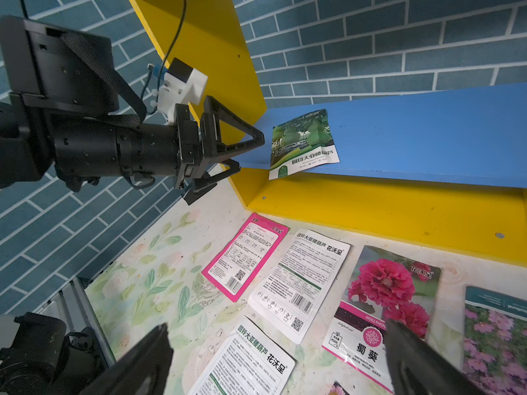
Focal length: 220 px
Operator: Out of the blue board and the pink-edged packet, which is closer in? Return JSON.
Robot: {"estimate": "blue board"}
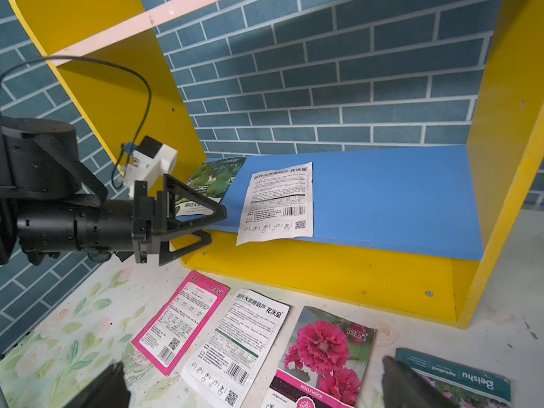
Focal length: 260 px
Operator: Out of the pink-edged packet seen at column 165, row 338 and the crimson bloom seen at column 340, row 385, which is closer in? Return JSON.
Robot: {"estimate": "crimson bloom"}
